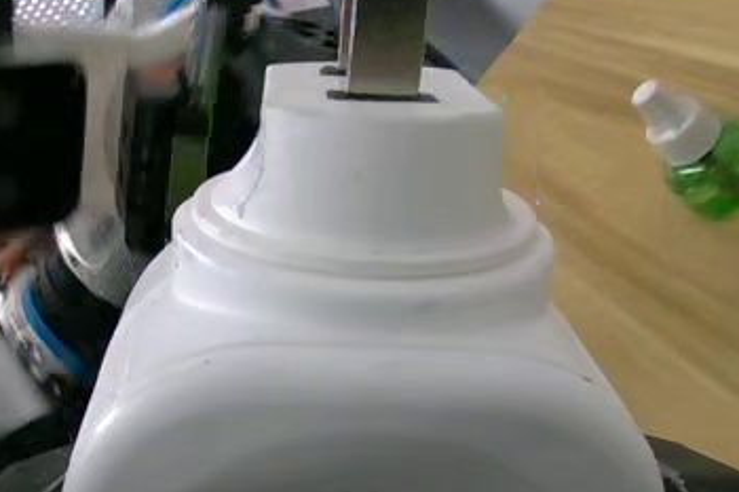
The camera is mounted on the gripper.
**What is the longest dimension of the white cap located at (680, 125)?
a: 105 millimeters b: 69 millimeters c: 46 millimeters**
c

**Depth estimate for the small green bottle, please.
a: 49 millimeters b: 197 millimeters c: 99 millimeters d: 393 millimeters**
d

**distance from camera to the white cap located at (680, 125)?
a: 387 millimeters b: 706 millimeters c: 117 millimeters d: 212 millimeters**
a

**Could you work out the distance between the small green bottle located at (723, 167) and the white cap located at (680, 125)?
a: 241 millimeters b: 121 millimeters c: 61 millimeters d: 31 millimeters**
d

